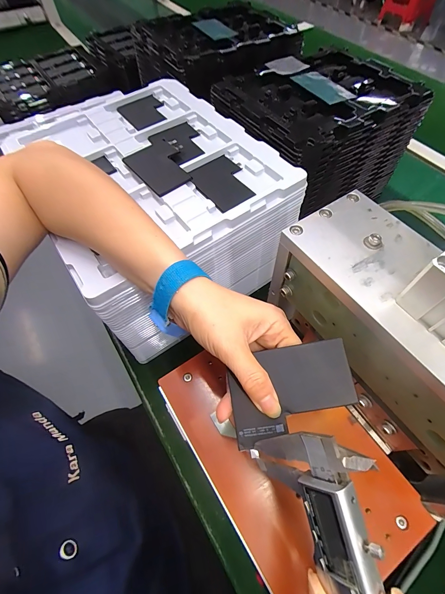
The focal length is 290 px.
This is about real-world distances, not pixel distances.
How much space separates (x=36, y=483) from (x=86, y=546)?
64 mm

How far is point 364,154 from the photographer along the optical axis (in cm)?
44.5

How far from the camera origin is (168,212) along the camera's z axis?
1.051 feet

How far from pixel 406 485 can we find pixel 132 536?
237 mm

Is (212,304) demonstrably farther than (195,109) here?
No

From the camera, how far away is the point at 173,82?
0.475 metres

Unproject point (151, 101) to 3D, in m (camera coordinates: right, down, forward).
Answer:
(-0.113, -0.311, 0.460)

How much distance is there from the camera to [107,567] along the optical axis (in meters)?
0.218

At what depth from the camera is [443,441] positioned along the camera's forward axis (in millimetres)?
188

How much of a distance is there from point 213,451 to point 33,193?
30.0 cm

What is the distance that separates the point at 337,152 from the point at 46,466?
47.3 cm

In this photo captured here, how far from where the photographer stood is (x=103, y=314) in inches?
11.58

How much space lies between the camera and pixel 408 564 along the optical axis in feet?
0.956

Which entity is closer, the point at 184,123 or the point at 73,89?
the point at 184,123

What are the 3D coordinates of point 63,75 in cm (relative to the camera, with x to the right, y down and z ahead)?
(-41.6, -58.0, 75.7)

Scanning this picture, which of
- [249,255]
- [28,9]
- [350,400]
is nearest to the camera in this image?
[350,400]

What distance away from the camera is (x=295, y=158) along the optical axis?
37.5 centimetres

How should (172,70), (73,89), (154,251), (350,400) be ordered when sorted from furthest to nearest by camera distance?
(73,89), (172,70), (154,251), (350,400)

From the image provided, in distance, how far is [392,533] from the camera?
0.231m

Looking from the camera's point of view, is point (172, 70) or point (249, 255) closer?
point (249, 255)

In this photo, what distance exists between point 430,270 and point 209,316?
0.133m

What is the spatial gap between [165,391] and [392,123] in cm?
48.4

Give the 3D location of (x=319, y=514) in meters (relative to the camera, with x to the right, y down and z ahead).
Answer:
(0.051, 0.115, 0.153)
